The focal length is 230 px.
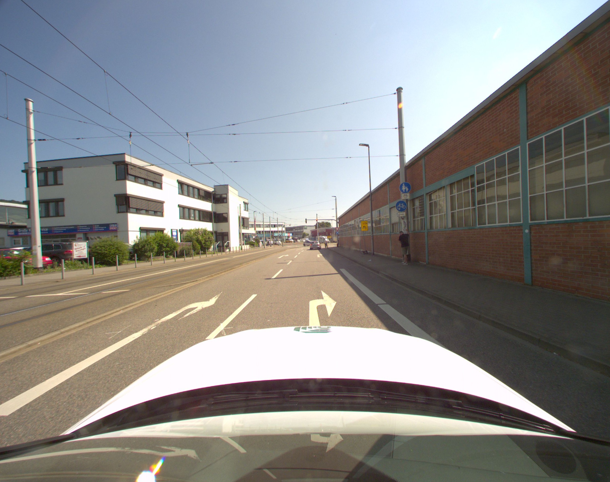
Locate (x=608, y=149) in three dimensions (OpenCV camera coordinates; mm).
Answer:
(5393, -1600, 4117)

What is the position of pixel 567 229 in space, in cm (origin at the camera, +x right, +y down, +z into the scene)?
(546, -21, 483)

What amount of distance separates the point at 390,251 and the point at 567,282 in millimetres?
11149

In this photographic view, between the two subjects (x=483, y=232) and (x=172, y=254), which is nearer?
(x=483, y=232)

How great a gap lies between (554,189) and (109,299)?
1122 centimetres

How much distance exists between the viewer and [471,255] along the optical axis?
7.81 meters

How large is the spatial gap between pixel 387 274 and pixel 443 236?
282 centimetres

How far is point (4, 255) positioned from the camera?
36.8 feet

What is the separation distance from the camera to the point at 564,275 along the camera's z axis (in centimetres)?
493

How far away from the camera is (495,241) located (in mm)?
6749

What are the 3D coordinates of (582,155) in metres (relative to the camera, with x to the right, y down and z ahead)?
(6.15, -1.86, 5.13)

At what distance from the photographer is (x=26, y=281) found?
10325 millimetres

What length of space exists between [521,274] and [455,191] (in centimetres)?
382

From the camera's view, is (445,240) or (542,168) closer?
(542,168)

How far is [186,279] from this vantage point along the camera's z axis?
9.37m

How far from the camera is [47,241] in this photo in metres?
27.4

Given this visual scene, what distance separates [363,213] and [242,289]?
18281mm

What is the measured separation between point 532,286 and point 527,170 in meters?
2.85

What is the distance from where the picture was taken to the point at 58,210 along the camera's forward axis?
25.5m

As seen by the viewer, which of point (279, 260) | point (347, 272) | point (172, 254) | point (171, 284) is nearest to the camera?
point (171, 284)

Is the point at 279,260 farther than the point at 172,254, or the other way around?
the point at 172,254

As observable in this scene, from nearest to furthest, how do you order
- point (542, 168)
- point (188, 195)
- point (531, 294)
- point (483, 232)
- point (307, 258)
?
point (531, 294) < point (542, 168) < point (483, 232) < point (307, 258) < point (188, 195)

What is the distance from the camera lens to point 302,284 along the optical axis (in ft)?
26.7
